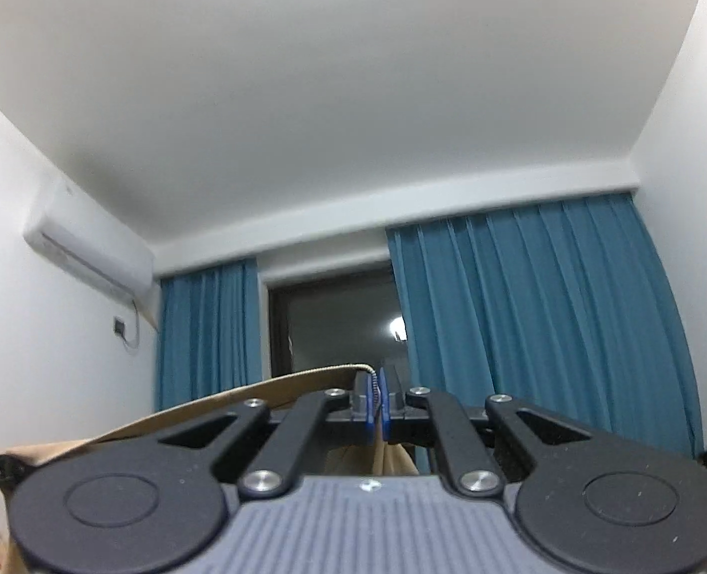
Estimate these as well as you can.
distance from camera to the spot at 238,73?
around 120 cm
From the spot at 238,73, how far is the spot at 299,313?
around 142 cm
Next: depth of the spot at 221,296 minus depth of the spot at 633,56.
around 101 cm
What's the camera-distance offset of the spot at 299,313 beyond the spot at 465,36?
around 110 cm
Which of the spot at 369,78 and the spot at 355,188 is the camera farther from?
the spot at 355,188
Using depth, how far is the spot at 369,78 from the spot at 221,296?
around 144 cm
